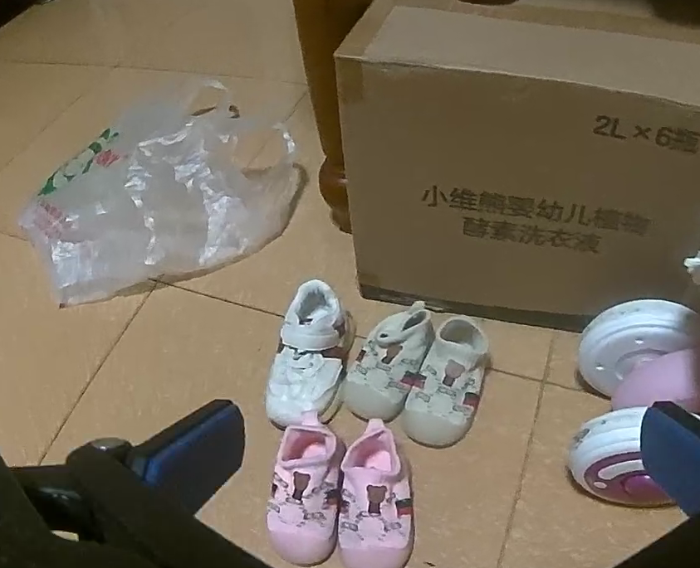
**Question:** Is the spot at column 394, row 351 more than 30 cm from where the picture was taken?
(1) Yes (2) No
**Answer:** (1) Yes

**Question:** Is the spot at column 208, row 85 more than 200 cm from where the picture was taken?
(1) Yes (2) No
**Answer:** (2) No

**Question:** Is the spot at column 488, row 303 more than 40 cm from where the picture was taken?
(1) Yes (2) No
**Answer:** (1) Yes

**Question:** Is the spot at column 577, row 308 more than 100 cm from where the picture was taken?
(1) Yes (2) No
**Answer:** (2) No

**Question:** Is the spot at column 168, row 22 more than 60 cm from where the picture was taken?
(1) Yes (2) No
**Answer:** (1) Yes

